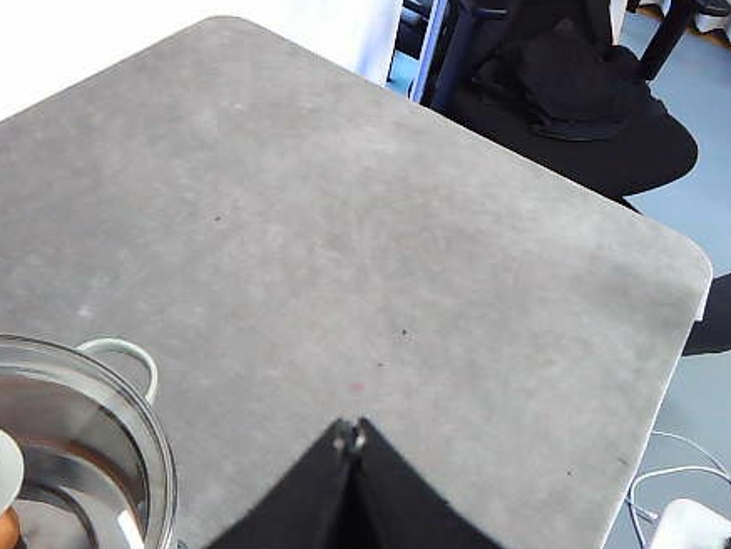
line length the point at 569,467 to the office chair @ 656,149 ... 117.0cm
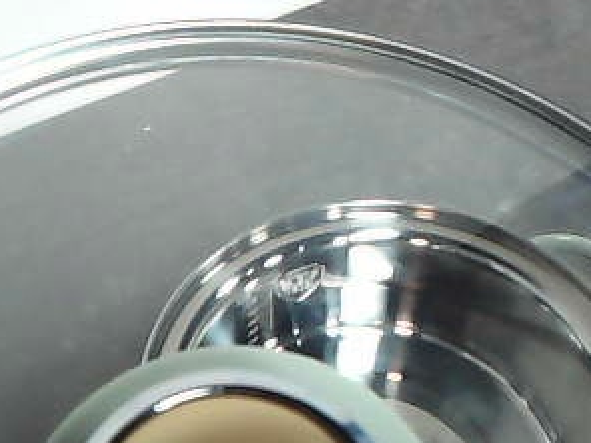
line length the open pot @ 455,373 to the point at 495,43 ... 38.9cm
